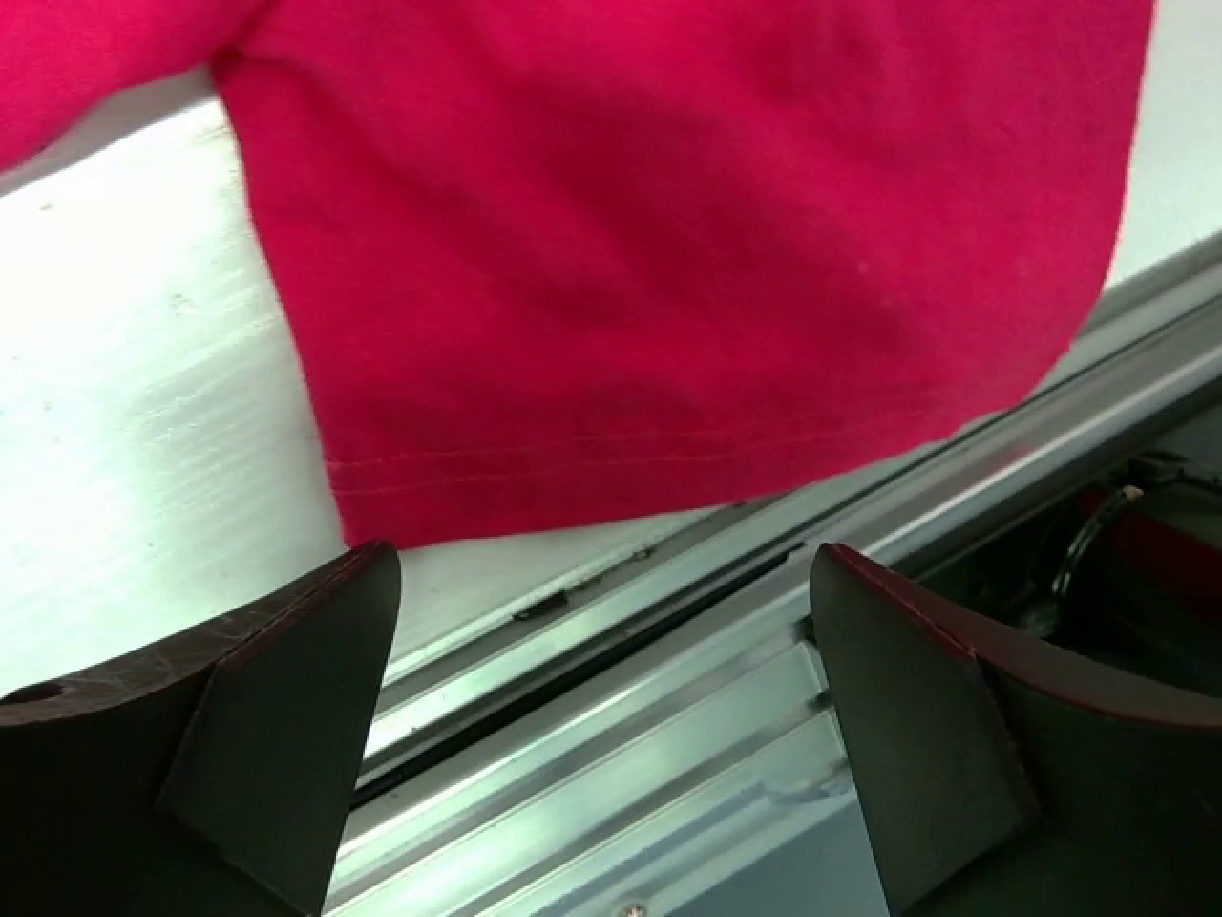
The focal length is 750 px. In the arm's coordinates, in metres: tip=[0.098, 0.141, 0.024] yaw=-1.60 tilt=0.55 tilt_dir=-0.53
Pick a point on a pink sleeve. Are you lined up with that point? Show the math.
Pink sleeve: pixel (69, 52)
Where the gripper would land: (568, 508)
Error right in the picture ~ -0.077 m
Error up in the picture ~ 0.087 m
Picture right, in the arm's axes = (cos(yaw), sin(yaw)) = (cos(-1.60), sin(-1.60)) = (-0.029, -1.000)
Picture up, in the arm's axes = (-sin(yaw), cos(yaw)) = (1.000, -0.029)
Move = error right * picture right + error up * picture up = -0.077 * (-0.029, -1.000) + 0.087 * (1.000, -0.029) = (0.089, 0.074) m
Goal = tip + move = (0.098, 0.141) + (0.089, 0.074) = (0.187, 0.215) m
Length of the move = sqrt(0.089**2 + 0.074**2) = 0.116 m
Lined up (within 0.02 m)? 0.116 >= 0.02, so no
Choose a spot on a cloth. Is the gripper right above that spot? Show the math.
Cloth: pixel (613, 258)
Where the gripper would land: (568, 508)
Error right in the picture ~ 0.010 m
Error up in the picture ~ 0.052 m
Picture right, in the arm's axes = (cos(yaw), sin(yaw)) = (cos(-1.60), sin(-1.60)) = (-0.029, -1.000)
Picture up, in the arm's axes = (-sin(yaw), cos(yaw)) = (1.000, -0.029)
Move = error right * picture right + error up * picture up = 0.010 * (-0.029, -1.000) + 0.052 * (1.000, -0.029) = (0.052, -0.012) m
Goal = tip + move = (0.098, 0.141) + (0.052, -0.012) = (0.150, 0.129) m
Length of the move = sqrt(0.052**2 + (-0.012)**2) = 0.053 m
Lined up (within 0.02 m)? 0.053 >= 0.02, so no
